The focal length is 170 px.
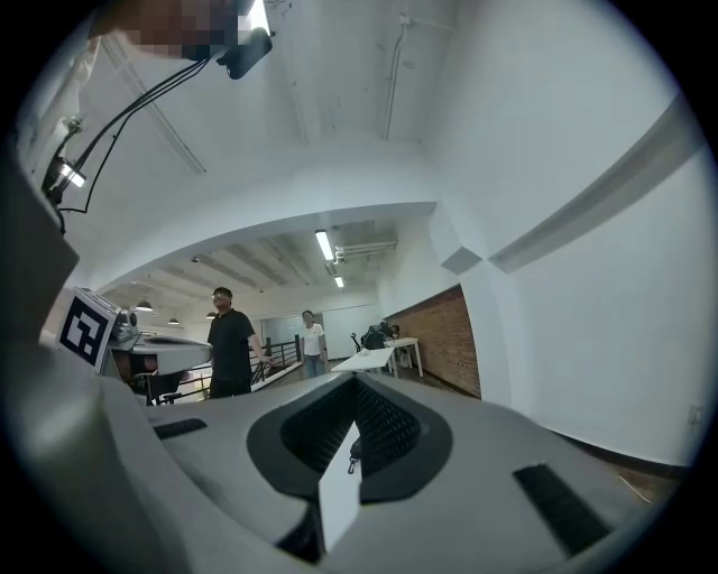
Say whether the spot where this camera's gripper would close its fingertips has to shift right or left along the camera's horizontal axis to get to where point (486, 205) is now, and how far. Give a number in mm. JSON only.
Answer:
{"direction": "right", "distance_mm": 933}

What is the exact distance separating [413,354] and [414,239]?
2.35 meters

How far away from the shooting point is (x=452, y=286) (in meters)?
1.73

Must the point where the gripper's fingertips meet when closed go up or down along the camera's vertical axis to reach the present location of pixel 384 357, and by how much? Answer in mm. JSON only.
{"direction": "down", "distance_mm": 810}

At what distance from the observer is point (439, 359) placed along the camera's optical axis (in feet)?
7.44

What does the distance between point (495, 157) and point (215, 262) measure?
5764mm

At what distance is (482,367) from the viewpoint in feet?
3.85

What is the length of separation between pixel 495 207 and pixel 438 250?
0.66 metres

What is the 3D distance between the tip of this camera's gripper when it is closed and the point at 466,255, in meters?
1.43

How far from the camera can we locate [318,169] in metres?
1.41

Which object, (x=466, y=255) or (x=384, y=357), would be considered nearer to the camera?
(x=466, y=255)

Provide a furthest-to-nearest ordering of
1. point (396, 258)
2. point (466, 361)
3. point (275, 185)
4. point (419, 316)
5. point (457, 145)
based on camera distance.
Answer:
point (396, 258), point (419, 316), point (466, 361), point (275, 185), point (457, 145)

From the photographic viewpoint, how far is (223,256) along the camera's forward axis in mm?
3617

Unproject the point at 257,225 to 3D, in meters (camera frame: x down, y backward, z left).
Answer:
(-0.500, -1.276, 0.876)

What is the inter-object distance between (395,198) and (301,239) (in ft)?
8.82

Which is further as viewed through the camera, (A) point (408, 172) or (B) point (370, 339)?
(B) point (370, 339)

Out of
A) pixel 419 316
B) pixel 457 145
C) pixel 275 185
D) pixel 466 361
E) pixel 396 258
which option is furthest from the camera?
pixel 396 258

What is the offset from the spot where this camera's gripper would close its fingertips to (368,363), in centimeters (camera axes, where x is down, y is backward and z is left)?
(78.3, -155.7, -10.1)

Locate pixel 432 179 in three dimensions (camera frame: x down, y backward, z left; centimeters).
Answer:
(-102.5, -142.6, -71.5)

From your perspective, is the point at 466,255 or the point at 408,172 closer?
the point at 466,255

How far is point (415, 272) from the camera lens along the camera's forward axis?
2.68 metres

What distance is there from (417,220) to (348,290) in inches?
165.87

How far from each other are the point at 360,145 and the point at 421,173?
2.351 feet

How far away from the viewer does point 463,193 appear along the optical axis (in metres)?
1.19

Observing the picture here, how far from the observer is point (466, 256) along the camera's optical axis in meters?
1.23

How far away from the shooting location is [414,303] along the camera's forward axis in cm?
287.2

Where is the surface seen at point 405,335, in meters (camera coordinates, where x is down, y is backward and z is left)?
(1.234, -3.841, -1.095)
